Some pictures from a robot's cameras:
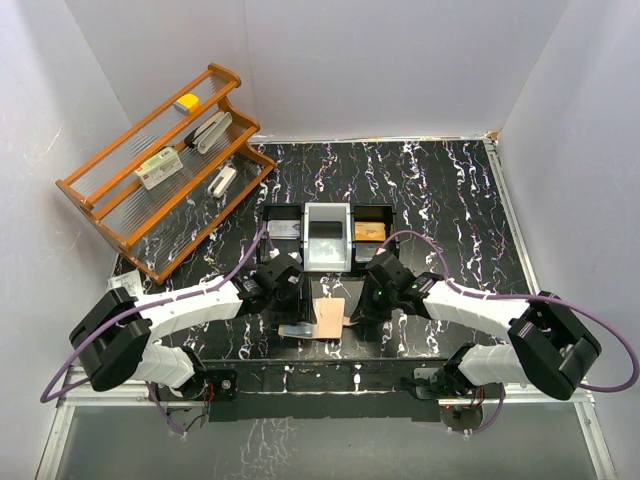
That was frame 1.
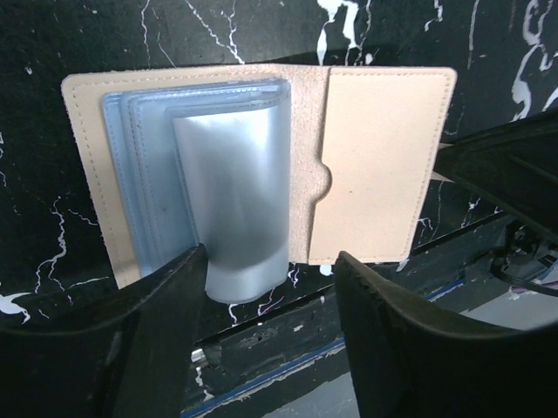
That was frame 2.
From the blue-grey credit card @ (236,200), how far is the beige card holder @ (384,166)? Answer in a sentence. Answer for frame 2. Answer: From the blue-grey credit card @ (236,200) to the beige card holder @ (384,166) it is 7.7 cm.
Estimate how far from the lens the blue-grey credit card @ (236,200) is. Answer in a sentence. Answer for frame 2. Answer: Measured from the camera, the blue-grey credit card @ (236,200) is 13.6 cm away.
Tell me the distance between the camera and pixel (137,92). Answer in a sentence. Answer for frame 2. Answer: The scene depth at pixel (137,92) is 12.3 cm.
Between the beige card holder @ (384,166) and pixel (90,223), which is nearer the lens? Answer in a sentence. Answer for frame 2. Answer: In the depth comparison of pixel (90,223) and the beige card holder @ (384,166), the closer one is pixel (90,223).
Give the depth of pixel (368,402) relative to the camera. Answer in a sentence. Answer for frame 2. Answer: The z-distance from the camera to pixel (368,402) is 9.2 cm.
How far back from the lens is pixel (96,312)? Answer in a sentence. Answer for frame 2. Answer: Seen from the camera, pixel (96,312) lies at a depth of 7.6 cm.
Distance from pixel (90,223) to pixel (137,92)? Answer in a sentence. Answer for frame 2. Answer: As the crow flies, pixel (137,92) to pixel (90,223) is 5.9 cm.
